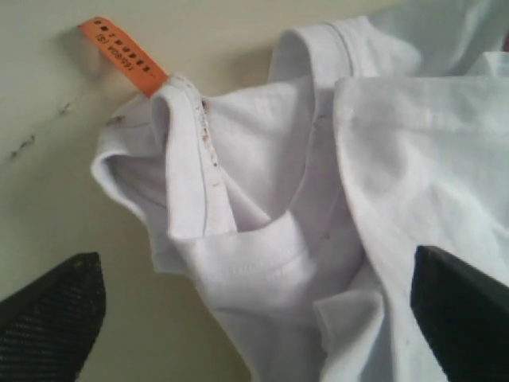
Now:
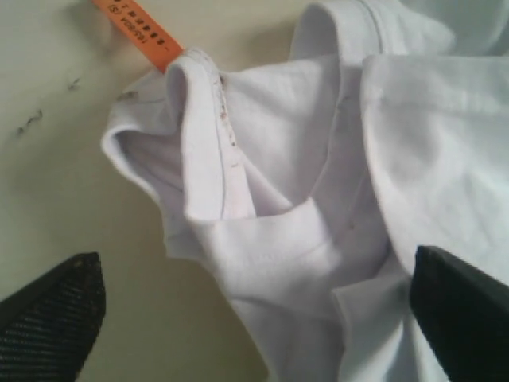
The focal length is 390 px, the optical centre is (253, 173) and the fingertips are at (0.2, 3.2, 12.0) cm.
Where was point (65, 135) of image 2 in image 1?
[57, 158]
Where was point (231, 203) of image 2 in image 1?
[212, 220]
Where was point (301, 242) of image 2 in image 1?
[278, 254]
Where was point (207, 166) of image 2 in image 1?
[190, 187]
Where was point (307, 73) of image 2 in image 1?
[284, 95]
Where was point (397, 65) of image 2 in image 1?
[366, 88]
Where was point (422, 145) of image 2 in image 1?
[391, 160]
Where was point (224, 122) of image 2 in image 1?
[206, 144]
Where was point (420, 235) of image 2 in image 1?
[391, 244]
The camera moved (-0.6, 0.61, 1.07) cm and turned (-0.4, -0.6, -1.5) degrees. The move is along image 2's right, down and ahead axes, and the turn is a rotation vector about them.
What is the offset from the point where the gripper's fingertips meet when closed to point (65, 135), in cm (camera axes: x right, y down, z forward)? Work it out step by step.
Same point in image 1: (57, 158)
Lens distortion: small
With the camera's turn undone = (57, 158) rotated by (0.4, 0.6, 1.5) degrees = (63, 150)
Parallax in y = 150 - 135 = 15 px
Pixels from centre = 150 - 173 = -23 px
Depth = (focal length · move down - pixels from centre · move ahead) / parallax = (390 · 0.61 - (-23) · 1.07) / 15 = (237.9 - (-24.61)) / 15 = 262.51 / 15 = 17.5 cm
Right of the camera = (x - centre x) · depth / focal length = (65 - 253) · 17.5 / 390 = -8.4 cm
Down from the camera = (y - centre y) · depth / focal length = (135 - 173) · 17.5 / 390 = -1.7 cm
Offset = (right, down, depth) - fingertips = (-8.4, -1.7, 17.5) - (0.2, 3.2, 12.0) = (-8.6, -4.9, 5.5) cm
Between the fingers? no
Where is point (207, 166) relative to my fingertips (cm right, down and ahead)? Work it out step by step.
Same point in image 1: (190, 187)
Lens distortion: small
With the camera's turn undone = (190, 187) rotated by (0.4, 0.6, 1.5) degrees = (194, 183)
Parallax in y = 183 - 166 = 17 px
Pixels from centre = 183 - 173 = 10 px
Depth = (focal length · move down - pixels from centre · move ahead) / parallax = (390 · 0.61 - 10 · 1.07) / 17 = (237.9 - 10.7) / 17 = 227.2 / 17 = 13.4 cm
Right of the camera = (x - centre x) · depth / focal length = (207 - 253) · 13.4 / 390 = -1.6 cm
Down from the camera = (y - centre y) · depth / focal length = (166 - 173) · 13.4 / 390 = -0.2 cm
Offset = (right, down, depth) - fingertips = (-1.6, -0.2, 13.4) - (0.2, 3.2, 12.0) = (-1.8, -3.4, 1.4) cm
Between the fingers? no
